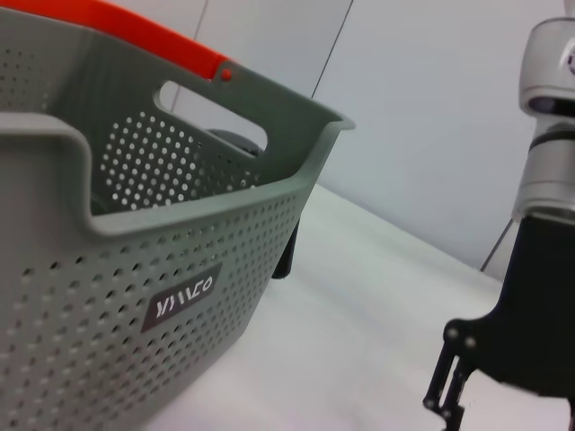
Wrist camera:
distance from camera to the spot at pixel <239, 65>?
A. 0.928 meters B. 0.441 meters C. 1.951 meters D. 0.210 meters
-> B. 0.441 meters
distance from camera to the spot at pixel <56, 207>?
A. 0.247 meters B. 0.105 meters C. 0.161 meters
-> C. 0.161 meters
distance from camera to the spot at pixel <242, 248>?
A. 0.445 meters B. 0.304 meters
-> B. 0.304 meters
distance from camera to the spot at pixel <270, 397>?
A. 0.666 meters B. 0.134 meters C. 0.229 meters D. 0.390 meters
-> D. 0.390 meters
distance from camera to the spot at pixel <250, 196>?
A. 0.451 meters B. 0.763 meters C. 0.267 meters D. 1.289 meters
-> C. 0.267 meters
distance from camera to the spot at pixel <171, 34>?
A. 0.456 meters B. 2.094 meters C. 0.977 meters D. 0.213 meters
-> A. 0.456 meters
